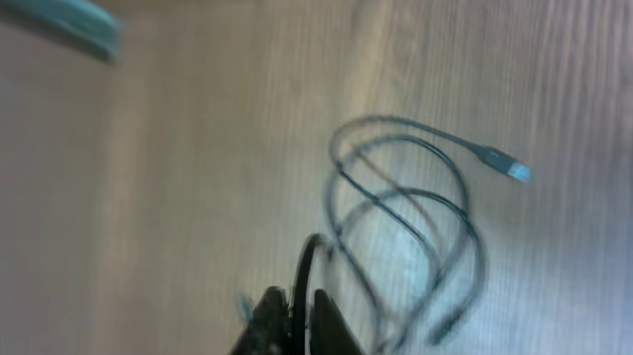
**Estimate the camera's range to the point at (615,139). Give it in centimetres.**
Approximately 26.5 cm.

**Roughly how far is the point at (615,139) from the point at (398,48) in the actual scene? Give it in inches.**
Approximately 7.5 in.

